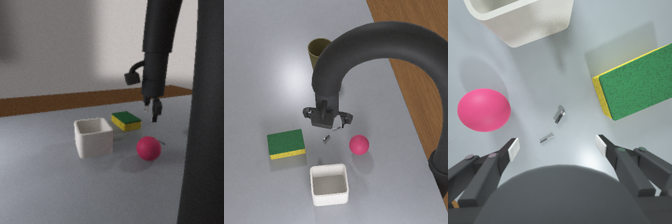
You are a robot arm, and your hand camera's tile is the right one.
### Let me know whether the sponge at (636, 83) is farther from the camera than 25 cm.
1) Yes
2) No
2) No

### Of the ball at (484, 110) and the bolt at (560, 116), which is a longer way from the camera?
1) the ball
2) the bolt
2) the bolt

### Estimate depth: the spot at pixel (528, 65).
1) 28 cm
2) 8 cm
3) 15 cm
3) 15 cm

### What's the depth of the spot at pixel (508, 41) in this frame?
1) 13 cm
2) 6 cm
1) 13 cm

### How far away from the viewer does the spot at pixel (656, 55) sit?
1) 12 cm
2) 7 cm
1) 12 cm

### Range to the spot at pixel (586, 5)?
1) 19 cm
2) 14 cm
2) 14 cm

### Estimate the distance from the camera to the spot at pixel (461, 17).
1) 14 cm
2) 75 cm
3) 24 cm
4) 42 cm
1) 14 cm

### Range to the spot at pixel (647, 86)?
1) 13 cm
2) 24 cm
1) 13 cm

